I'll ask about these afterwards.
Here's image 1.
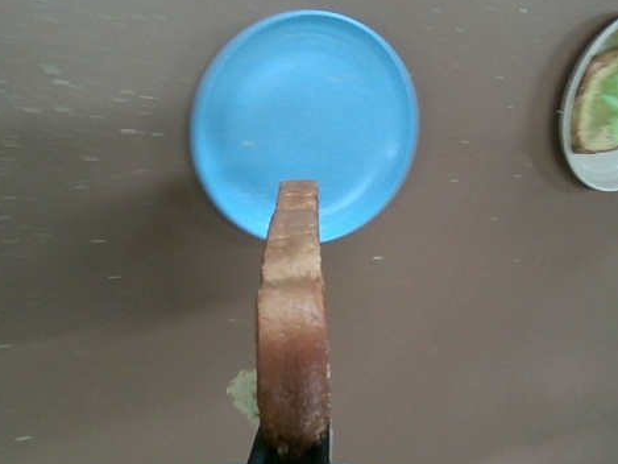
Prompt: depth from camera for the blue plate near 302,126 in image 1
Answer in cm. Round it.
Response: approx. 45 cm

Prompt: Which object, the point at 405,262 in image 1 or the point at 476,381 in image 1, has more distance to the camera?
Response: the point at 476,381 in image 1

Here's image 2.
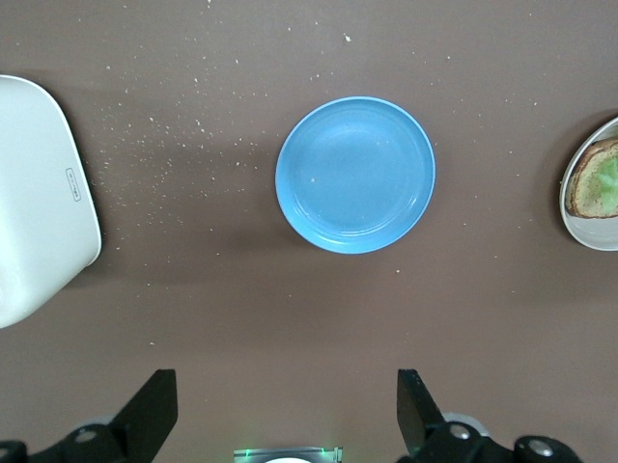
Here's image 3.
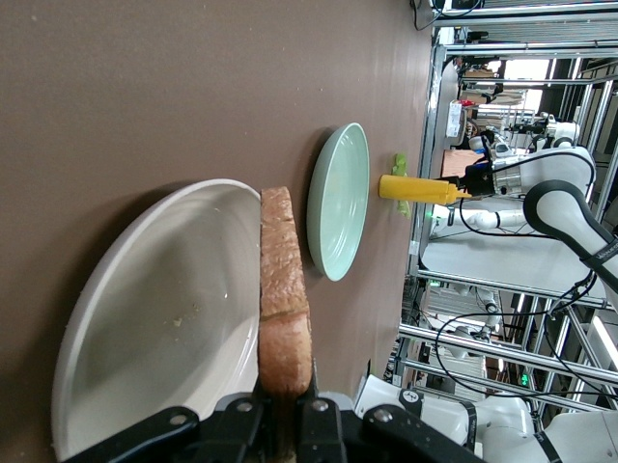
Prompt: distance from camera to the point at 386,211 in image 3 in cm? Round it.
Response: approx. 91 cm

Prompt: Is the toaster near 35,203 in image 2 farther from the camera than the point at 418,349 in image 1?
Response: no

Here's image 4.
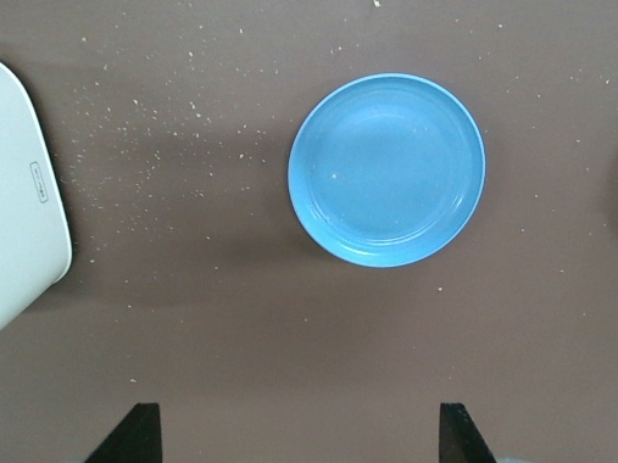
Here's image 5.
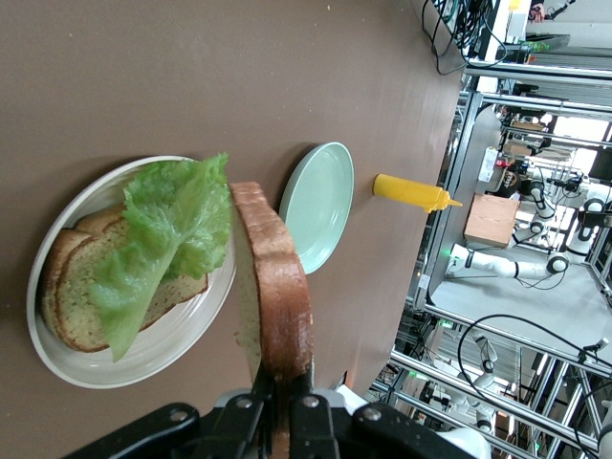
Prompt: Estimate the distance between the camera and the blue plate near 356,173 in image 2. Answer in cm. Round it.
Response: approx. 48 cm

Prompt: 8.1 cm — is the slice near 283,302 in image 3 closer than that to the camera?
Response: no

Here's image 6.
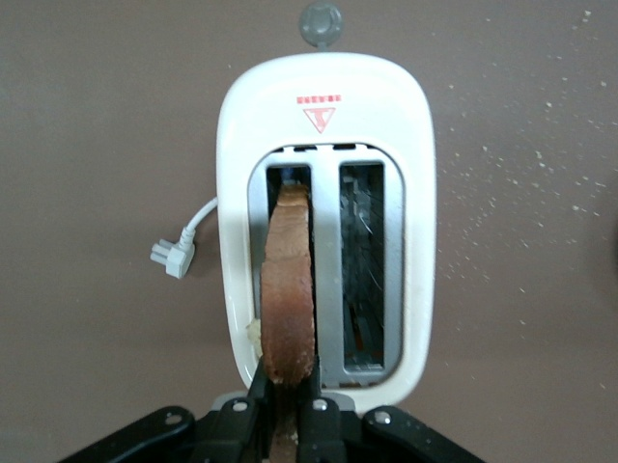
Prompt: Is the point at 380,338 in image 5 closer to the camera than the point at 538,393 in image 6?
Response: no

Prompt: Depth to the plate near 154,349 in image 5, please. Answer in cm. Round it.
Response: approx. 35 cm

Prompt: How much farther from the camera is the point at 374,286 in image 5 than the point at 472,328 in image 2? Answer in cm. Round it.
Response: 46 cm

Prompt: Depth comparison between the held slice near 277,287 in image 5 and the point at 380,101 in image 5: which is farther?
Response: the point at 380,101 in image 5

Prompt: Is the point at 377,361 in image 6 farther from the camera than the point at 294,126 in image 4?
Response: no

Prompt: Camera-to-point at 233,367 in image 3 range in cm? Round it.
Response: approx. 29 cm

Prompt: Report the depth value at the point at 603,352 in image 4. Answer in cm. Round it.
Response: approx. 59 cm

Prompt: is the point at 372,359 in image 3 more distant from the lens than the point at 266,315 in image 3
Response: yes

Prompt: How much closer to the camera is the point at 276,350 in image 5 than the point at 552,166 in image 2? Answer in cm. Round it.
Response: 37 cm

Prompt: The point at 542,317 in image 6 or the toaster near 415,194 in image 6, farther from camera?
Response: the point at 542,317 in image 6

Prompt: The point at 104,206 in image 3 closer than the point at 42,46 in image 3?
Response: no

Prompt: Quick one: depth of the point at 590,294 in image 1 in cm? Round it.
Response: approx. 68 cm

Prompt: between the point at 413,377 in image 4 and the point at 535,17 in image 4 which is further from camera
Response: the point at 413,377 in image 4

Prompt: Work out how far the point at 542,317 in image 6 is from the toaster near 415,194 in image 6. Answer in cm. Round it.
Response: approx. 28 cm

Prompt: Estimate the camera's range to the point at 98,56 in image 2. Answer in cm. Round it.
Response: approx. 41 cm

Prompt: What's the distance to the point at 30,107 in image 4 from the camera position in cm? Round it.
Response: approx. 44 cm

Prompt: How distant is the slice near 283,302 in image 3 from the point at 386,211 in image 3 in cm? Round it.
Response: approx. 81 cm

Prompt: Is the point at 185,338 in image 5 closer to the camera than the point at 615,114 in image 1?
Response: yes

